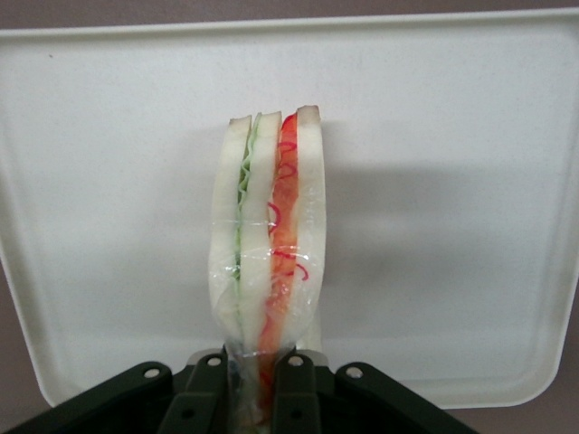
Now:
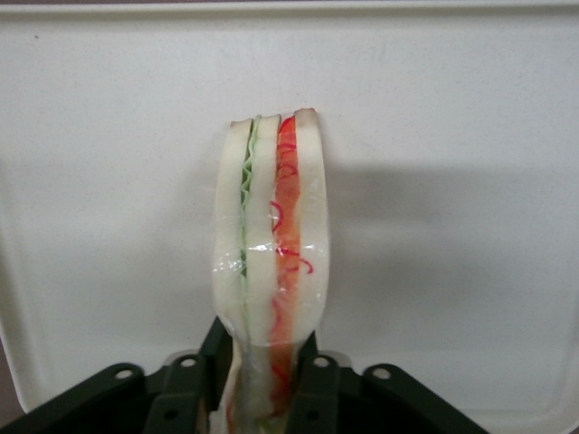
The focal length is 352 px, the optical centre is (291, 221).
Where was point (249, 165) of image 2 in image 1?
[247, 163]
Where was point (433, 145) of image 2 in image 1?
[408, 140]
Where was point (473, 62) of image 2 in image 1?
[439, 67]
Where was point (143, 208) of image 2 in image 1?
[150, 207]
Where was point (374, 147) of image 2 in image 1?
[356, 145]
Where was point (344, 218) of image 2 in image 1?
[332, 209]
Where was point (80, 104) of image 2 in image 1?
[91, 114]
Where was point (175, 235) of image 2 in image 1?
[181, 230]
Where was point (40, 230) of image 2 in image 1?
[56, 230]
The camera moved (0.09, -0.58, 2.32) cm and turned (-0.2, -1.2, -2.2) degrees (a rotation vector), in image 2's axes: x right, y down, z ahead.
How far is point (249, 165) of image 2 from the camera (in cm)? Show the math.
Match in image 1: (247, 163)
Lens distortion: small
Without the rotation = (247, 163) rotated by (0.2, 1.2, 2.2) degrees = (257, 160)
Disparity in x = 257 − 249 = 8 px, too small to triangulate
Depth by eye ≈ 16.0 cm
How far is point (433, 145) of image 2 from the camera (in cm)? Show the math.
Match in image 1: (408, 140)
Lens distortion: small
Without the rotation = (408, 140) rotated by (0.2, 1.2, 2.2) degrees = (419, 143)
Disparity in x = 419 − 433 = -14 px
Pixels from centre = 419 − 291 = 128 px
Depth = (focal length × move right − pixels from centre × move ahead) ÷ disparity = (352 × 0.09 − 128 × 2.32) ÷ (-14) = (31.68 − 296.96) ÷ (-14) = -265.28 ÷ (-14) = 18.9 cm
